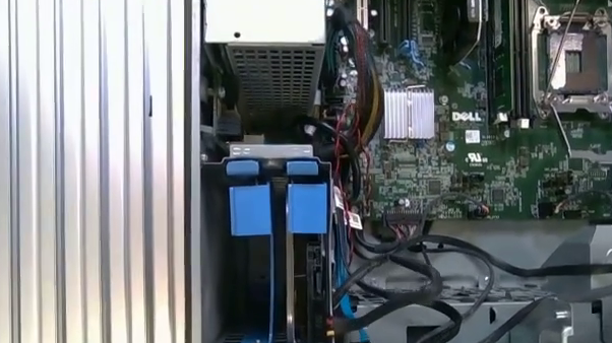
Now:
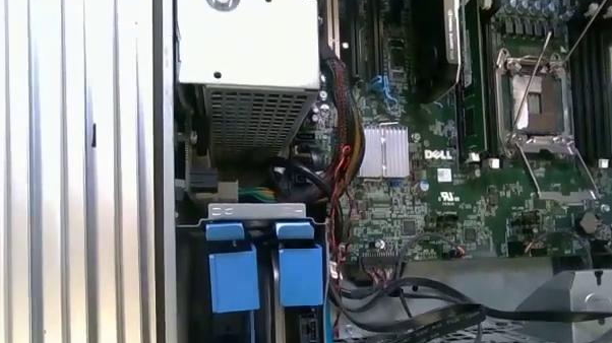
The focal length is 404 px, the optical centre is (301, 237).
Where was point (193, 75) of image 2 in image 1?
[217, 36]
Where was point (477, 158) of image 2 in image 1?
[505, 118]
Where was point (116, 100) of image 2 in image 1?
[168, 74]
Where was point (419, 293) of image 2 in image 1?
[441, 249]
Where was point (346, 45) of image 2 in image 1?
[374, 12]
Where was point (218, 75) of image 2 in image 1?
[237, 35]
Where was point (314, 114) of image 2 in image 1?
[342, 79]
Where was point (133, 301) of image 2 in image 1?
[181, 249]
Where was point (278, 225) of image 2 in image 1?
[288, 163]
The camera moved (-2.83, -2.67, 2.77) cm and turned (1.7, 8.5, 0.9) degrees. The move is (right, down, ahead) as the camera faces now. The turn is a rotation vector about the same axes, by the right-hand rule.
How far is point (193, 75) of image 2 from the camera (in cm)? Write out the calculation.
In image 1: (217, 36)
Lens distortion: small
Corrected for the turn = (217, 36) rotated by (-1.7, -8.5, -0.9) degrees = (151, 44)
Disparity in x = 151 - 193 = -42 px
Pixels from centre = 151 - 301 = -150 px
Depth = (focal length * move right - pixels from centre * move ahead) / disparity = (404 * (-2.83) - (-150) * 2.77) / (-42) = (-1143.32 - (-415.5)) / (-42) = -727.82 / (-42) = 17.3 cm
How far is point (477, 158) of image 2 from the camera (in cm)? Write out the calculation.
In image 1: (505, 118)
Lens distortion: small
Corrected for the turn = (505, 118) rotated by (-1.7, -8.5, -0.9) degrees = (432, 135)
Disparity in x = 432 - 477 = -45 px
Pixels from centre = 432 - 301 = 131 px
Depth = (focal length * move right - pixels from centre * move ahead) / disparity = (404 * (-2.83) - 131 * 2.77) / (-45) = (-1143.32 - 362.87) / (-45) = -1506.19 / (-45) = 33.5 cm
